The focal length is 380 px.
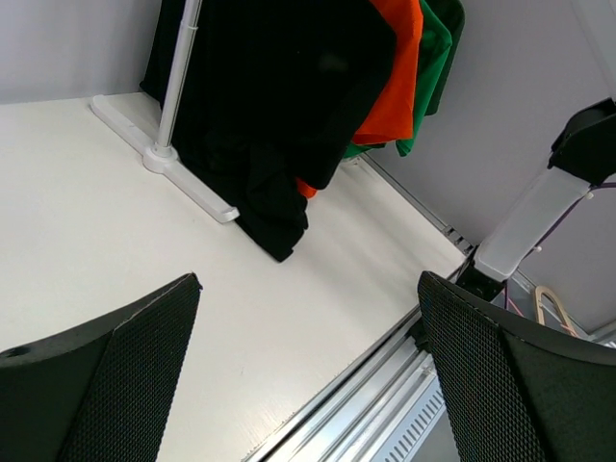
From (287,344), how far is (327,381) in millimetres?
78

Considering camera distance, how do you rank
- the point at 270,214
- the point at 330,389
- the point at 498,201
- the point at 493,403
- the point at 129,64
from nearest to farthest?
the point at 493,403 < the point at 330,389 < the point at 270,214 < the point at 129,64 < the point at 498,201

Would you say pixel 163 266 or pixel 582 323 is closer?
pixel 163 266

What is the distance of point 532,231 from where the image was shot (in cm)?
52.0

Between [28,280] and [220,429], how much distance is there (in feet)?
1.017

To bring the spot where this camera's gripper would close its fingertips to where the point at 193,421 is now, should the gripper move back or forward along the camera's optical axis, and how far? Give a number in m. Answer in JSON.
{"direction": "forward", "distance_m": 0.292}

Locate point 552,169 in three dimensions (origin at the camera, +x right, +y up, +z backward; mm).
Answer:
(306, 81, -471)

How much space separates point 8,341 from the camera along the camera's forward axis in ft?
1.398

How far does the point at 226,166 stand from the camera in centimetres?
69.1

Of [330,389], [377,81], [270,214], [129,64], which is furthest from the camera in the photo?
[129,64]

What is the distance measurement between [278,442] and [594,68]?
31.72 inches

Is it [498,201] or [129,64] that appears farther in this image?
[498,201]

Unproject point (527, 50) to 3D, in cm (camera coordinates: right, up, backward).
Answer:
(41.9, 35.5, -72.0)

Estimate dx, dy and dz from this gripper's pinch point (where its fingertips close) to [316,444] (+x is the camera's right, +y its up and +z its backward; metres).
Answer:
(0.008, -0.248, -0.324)

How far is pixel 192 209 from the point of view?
2.135 feet

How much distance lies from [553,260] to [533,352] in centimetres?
90.3

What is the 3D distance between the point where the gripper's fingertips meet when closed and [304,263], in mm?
517

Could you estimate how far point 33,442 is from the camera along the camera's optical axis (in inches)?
2.53

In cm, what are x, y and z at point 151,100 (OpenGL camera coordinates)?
(-34.4, 28.7, -80.4)

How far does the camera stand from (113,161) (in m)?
0.655

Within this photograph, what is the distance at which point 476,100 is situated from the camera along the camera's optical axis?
0.813 m

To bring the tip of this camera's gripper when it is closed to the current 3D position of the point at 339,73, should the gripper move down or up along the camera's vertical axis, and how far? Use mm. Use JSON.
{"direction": "up", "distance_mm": 275}

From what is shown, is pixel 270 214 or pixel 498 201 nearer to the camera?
pixel 270 214

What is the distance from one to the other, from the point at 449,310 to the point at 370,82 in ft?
1.789

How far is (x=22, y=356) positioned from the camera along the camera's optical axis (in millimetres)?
70

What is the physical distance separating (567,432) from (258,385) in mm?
477

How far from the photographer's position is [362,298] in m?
0.661
